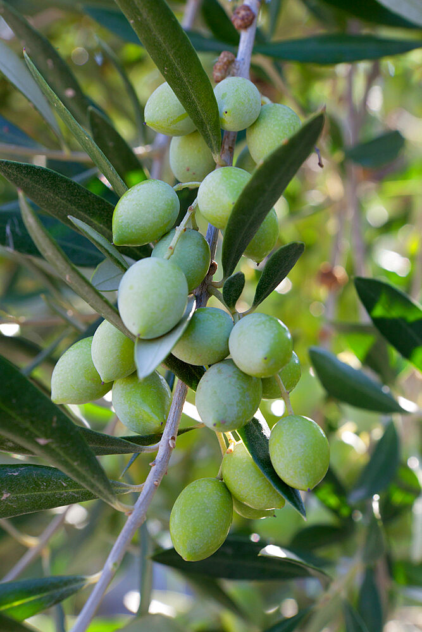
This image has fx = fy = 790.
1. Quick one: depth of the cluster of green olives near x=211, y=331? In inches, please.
8.2 inches.
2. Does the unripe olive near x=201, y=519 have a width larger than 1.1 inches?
No.
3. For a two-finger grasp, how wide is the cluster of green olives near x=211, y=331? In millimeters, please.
My estimate is 62 millimeters.
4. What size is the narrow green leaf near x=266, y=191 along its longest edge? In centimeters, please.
4.8 centimeters.
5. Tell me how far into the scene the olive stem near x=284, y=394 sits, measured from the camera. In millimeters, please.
Close to 222 millimeters.
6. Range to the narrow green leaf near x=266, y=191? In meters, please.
Looks like 0.205 meters.
